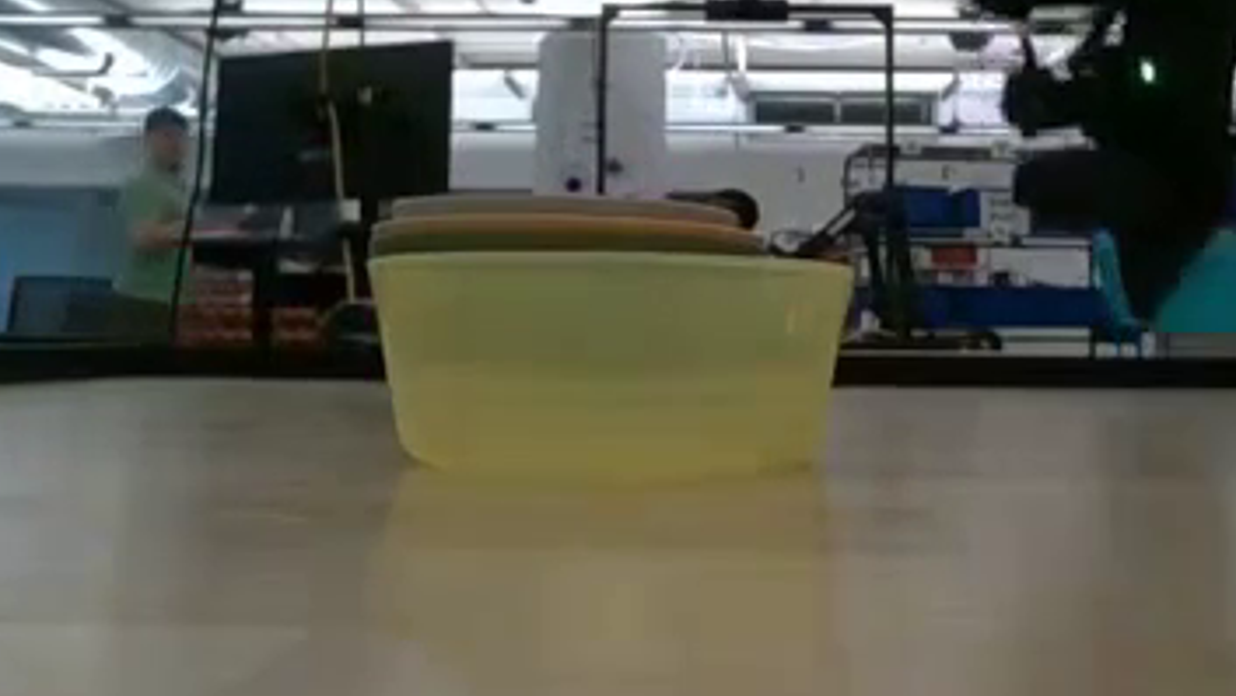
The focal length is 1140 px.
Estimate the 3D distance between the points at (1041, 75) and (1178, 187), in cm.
8.9
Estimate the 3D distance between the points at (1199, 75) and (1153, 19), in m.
0.034
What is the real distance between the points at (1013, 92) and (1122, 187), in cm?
10.3
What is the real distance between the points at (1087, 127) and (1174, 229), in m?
0.066
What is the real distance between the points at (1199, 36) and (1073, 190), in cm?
9.8
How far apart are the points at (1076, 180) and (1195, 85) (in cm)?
8.3
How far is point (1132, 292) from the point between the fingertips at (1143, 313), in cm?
1.6
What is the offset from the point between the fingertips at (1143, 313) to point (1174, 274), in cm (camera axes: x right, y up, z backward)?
0.9, 2.2, 2.3
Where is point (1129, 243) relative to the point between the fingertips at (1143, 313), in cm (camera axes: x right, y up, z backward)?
-1.4, 3.8, 1.9
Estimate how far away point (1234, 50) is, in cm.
54.6
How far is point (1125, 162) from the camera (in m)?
0.528
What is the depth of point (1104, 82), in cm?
57.1
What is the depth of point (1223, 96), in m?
0.551
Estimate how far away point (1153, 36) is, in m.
0.544
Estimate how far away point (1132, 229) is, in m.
0.511
